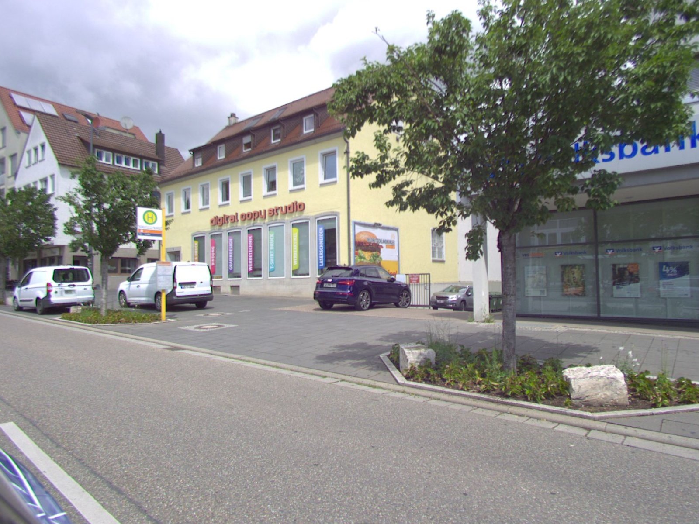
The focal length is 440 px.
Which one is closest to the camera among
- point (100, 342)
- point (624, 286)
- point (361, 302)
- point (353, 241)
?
point (100, 342)

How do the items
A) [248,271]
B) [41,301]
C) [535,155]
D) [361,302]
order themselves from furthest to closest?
[248,271] → [41,301] → [361,302] → [535,155]

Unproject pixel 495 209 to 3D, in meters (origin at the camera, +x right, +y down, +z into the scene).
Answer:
(2.10, -0.73, 6.19)

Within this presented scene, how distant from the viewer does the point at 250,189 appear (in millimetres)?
24732

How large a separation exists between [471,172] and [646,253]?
297 inches

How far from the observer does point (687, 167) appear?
815 centimetres

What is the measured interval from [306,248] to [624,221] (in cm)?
1421

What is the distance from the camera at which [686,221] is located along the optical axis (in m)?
10.0

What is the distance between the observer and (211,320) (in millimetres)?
13341

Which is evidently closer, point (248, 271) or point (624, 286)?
point (624, 286)

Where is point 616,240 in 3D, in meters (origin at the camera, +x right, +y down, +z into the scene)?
(6.77, -0.53, 10.78)

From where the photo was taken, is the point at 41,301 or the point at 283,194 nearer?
the point at 41,301

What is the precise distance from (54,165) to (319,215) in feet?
75.3

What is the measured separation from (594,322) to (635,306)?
1353 mm

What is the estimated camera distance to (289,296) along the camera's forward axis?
22234 mm

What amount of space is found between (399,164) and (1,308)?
19.5 m

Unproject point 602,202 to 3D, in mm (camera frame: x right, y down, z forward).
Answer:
(2914, -662, 4901)

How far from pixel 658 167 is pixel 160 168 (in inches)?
1513

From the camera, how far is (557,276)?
39.1 ft

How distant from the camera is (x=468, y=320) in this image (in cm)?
1123

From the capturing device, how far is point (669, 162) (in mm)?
8204

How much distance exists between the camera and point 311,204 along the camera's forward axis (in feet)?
70.1

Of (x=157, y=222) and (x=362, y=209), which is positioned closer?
(x=157, y=222)
